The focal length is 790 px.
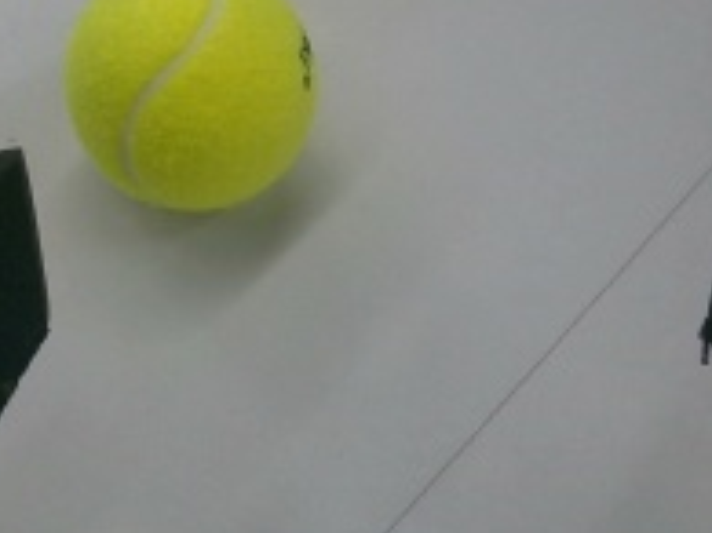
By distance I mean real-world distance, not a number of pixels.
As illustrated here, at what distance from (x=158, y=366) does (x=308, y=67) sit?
87 millimetres

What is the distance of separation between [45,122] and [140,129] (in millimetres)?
69

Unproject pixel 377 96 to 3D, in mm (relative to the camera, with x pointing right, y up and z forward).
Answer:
(7, 54, 252)

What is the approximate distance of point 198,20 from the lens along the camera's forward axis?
0.18m

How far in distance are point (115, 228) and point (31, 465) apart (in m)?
0.07

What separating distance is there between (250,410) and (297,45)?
0.09m

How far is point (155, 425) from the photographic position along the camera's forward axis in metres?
0.20

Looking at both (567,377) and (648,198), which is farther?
(648,198)

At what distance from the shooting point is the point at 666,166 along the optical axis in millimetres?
253

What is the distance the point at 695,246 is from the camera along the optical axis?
241 mm

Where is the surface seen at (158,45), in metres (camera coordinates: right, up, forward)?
(-0.045, 0.051, 0.178)

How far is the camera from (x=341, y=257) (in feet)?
0.74

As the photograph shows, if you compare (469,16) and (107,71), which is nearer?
(107,71)

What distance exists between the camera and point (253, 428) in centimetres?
20.1

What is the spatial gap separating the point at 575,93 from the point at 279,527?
0.17 meters

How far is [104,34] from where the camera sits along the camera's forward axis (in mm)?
183

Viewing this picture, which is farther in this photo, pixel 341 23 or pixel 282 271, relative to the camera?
pixel 341 23

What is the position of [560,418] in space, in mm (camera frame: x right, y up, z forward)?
(54, -40, 212)

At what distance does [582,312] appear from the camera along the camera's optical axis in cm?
22.7

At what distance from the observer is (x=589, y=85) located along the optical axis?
26.4cm

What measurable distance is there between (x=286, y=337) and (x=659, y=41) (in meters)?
0.17

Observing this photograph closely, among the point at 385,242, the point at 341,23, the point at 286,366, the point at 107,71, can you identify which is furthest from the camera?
the point at 341,23

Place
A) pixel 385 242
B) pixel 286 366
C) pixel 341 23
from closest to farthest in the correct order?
pixel 286 366 → pixel 385 242 → pixel 341 23
